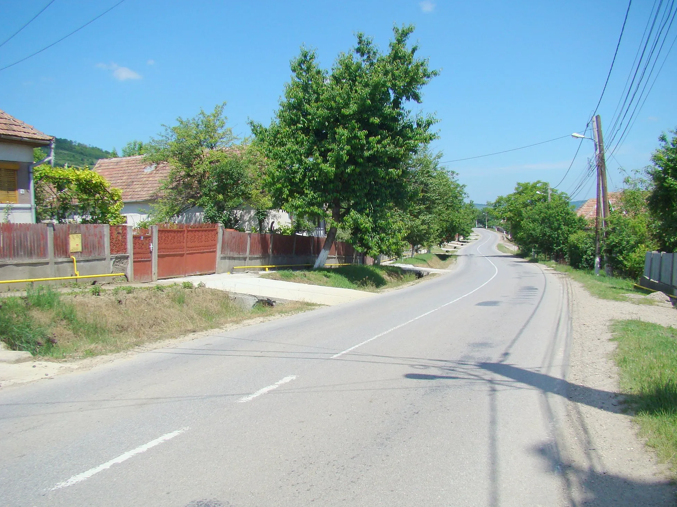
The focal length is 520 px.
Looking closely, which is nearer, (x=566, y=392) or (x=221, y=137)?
(x=566, y=392)

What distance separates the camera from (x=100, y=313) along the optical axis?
39.2 ft

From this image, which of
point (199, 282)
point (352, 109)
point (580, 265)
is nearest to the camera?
point (199, 282)

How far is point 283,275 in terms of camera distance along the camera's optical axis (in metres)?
22.2

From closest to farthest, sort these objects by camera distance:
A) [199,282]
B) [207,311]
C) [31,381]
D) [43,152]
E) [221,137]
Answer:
[31,381] → [207,311] → [199,282] → [221,137] → [43,152]

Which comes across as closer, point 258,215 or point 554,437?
point 554,437

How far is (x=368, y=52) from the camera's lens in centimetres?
2312

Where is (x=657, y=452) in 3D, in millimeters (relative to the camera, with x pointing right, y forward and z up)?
(3148, 5153, -1972)

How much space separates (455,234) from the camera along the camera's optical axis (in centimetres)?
6818

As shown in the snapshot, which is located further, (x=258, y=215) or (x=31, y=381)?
(x=258, y=215)

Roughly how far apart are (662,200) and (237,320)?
18906 mm

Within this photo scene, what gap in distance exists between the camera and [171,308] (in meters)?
13.8

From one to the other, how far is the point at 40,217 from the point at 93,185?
240 cm

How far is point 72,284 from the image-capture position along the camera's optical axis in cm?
1411

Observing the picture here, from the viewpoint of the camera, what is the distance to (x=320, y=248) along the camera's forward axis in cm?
3136

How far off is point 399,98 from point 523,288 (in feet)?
36.1

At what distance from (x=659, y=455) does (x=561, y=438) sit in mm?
927

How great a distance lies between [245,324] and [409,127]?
43.9 ft

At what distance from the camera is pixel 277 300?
55.8 feet

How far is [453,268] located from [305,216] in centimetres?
2373

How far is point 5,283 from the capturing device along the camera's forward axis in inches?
512

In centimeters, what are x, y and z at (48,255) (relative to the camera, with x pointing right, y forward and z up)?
(-789, 1414, -4)

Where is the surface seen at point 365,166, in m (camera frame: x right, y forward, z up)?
(1.12, 21.91, 3.67)
